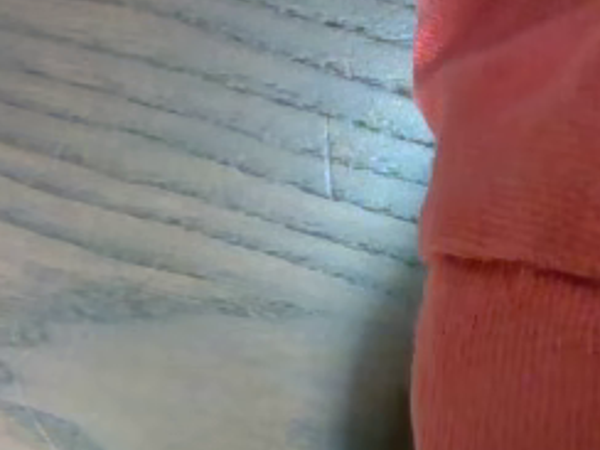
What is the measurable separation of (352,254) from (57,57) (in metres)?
0.06

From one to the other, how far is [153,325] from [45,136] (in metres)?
0.04

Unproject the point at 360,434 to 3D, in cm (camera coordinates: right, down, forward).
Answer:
(1.2, 4.3, 16.4)

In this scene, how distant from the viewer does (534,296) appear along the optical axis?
80 millimetres

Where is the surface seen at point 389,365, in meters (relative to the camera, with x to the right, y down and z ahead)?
(0.017, 0.027, 0.154)

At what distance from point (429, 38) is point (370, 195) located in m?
0.03

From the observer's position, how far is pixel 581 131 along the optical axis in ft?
0.27

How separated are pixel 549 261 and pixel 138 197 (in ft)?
0.30

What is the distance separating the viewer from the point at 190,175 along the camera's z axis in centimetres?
14.9

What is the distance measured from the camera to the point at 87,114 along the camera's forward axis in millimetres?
150

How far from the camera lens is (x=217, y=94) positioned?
14.0 cm

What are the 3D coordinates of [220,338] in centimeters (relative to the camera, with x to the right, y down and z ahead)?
(-1.5, 2.3, 16.4)

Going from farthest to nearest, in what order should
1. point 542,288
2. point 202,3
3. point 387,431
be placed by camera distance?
point 387,431 → point 202,3 → point 542,288

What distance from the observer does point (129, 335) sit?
0.17 metres

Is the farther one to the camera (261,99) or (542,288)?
(261,99)

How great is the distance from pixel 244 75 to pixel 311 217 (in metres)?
0.03

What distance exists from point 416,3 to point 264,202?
0.150ft

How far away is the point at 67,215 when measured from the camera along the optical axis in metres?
0.16

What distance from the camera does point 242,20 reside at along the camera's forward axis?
13.3 cm

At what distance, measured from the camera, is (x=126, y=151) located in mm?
151

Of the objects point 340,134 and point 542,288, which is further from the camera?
point 340,134

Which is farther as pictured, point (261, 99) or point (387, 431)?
point (387, 431)

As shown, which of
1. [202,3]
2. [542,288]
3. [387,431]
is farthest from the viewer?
[387,431]
